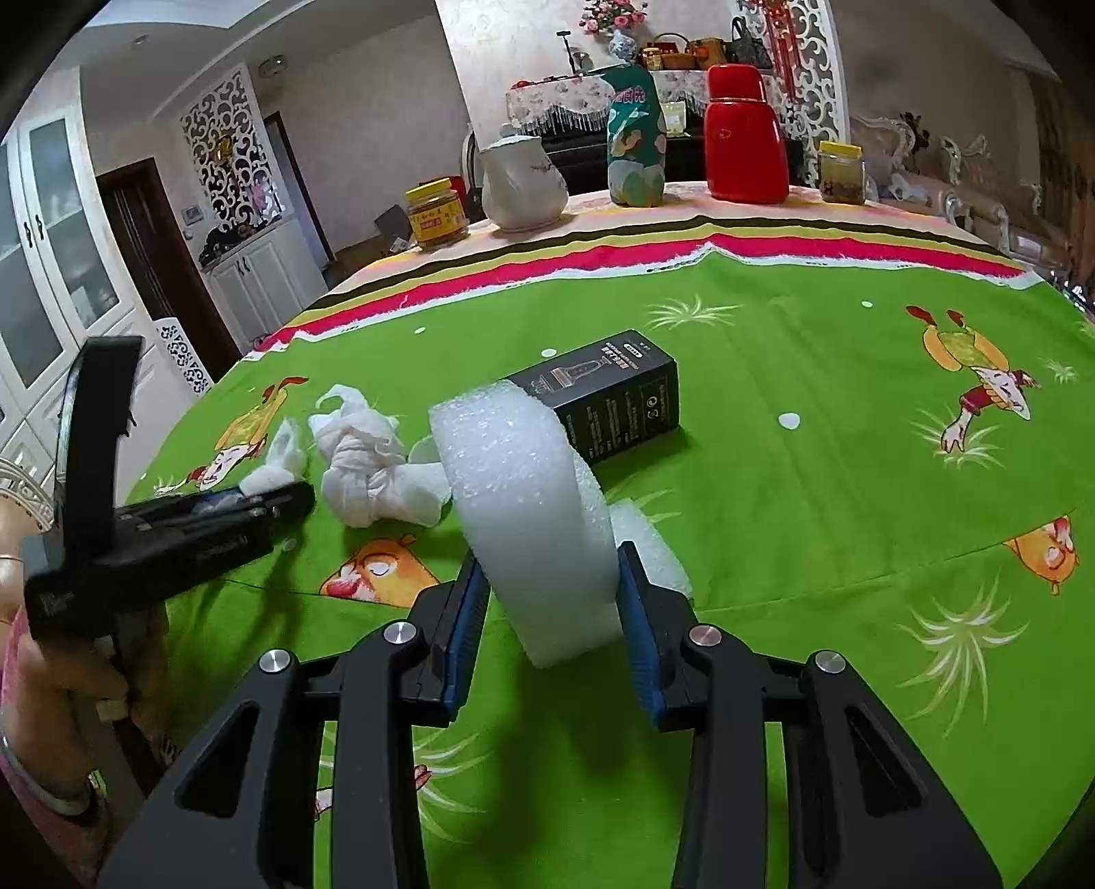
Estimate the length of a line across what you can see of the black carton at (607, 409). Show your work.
Real span ≈ 5.2 cm
Opposite edges: (581, 347), (624, 450)
Span in pixels = √((624 - 581)² + (450 - 347)²) = 112 px
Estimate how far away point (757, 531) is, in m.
0.148
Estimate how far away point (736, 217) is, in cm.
44.4
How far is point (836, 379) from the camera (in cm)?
19.8
